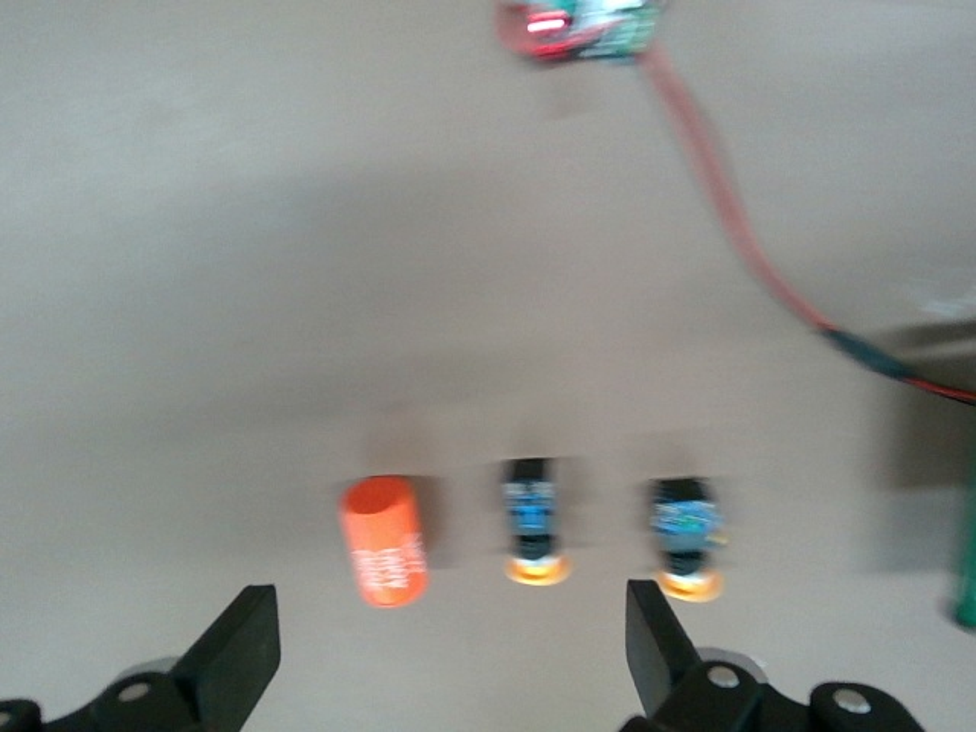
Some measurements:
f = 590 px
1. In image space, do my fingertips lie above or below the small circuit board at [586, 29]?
below
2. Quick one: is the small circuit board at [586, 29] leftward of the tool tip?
nope
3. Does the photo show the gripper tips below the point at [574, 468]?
yep
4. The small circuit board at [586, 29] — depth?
around 28.2 centimetres
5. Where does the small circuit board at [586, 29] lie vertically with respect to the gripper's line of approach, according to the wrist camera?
21.6 centimetres up
